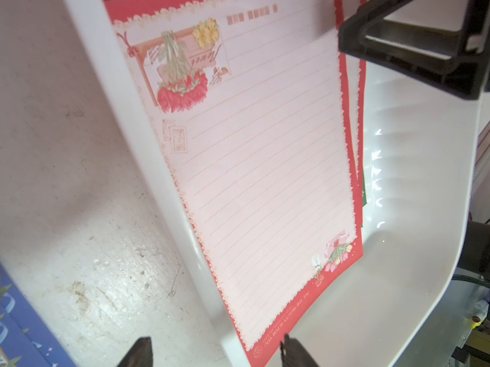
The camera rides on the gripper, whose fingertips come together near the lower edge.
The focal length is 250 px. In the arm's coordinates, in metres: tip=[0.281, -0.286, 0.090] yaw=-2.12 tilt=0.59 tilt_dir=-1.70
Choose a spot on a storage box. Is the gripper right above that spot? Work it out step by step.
Storage box: at (134, 117)
Spot straight below the gripper: (152, 271)
Gap right in the picture ≈ -0.022 m
Gap up in the picture ≈ 0.079 m
Picture right, in the arm's axes = (cos(yaw), sin(yaw)) = (cos(-2.12), sin(-2.12)) = (-0.522, -0.853)
Picture up, in the arm's axes = (-sin(yaw), cos(yaw)) = (0.853, -0.522)
Move = gap right × picture right + gap up × picture up = -0.022 × (-0.522, -0.853) + 0.079 × (0.853, -0.522) = (0.079, -0.022) m
New position = tip + move = (0.281, -0.286) + (0.079, -0.022) = (0.360, -0.308) m
Length of the move = √(0.079² + (-0.022)²) = 0.082 m
Lined up (within 0.02 m)? 0.082 ≥ 0.02, so no
